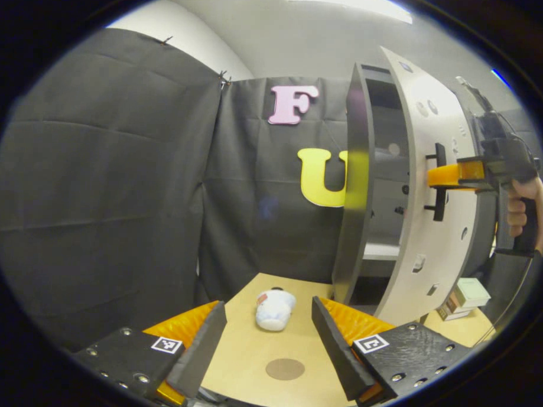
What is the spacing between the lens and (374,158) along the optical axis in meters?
0.394

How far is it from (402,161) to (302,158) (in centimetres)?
49.3

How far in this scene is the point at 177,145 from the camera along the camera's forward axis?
0.829 meters

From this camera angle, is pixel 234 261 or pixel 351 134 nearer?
pixel 351 134

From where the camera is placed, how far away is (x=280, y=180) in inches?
37.51

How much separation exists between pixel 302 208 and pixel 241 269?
1.656 ft

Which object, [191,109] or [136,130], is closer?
[136,130]

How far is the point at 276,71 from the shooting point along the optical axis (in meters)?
2.129

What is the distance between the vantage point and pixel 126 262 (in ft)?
1.946

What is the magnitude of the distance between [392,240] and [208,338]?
27.82 inches

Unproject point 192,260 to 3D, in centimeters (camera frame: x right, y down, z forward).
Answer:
(-43.7, 35.8, 93.4)

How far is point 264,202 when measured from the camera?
96.6 cm

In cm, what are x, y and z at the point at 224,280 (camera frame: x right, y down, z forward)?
(-27.9, 51.9, 100.6)

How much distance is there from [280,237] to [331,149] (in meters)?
0.584

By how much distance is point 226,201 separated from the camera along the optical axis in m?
0.994

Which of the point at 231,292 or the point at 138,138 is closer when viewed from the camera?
the point at 138,138

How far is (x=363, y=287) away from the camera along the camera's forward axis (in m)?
0.585

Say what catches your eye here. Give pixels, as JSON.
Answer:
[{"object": "whole cabinet", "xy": [358, 186]}, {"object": "round brown coaster", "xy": [285, 368]}, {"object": "table", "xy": [245, 352]}]
